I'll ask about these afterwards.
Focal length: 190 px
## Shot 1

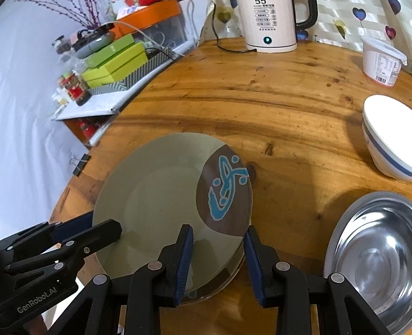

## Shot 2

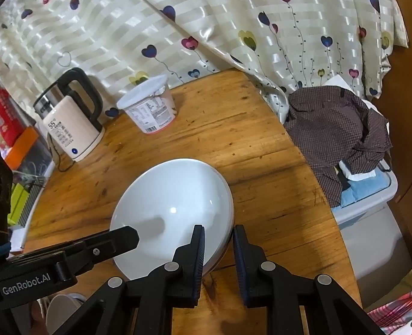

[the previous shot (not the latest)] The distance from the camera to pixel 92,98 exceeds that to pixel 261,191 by 40.7 cm.
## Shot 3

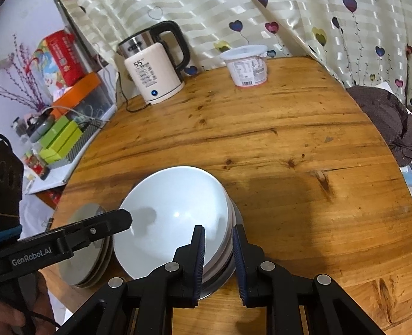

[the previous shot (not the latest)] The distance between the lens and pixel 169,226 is 17.1 cm.
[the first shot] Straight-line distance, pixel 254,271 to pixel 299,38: 64.5 cm.
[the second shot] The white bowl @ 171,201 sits 17.7 cm from the camera.
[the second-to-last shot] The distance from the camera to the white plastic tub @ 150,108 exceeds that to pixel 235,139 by 5.5 cm.
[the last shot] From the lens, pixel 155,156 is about 35.0 cm away.
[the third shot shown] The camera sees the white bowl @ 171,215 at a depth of 17.5 cm.
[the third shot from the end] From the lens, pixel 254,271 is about 7.7 cm away.
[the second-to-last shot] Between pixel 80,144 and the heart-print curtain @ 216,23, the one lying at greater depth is pixel 80,144.
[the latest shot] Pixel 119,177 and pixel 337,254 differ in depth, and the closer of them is pixel 337,254.
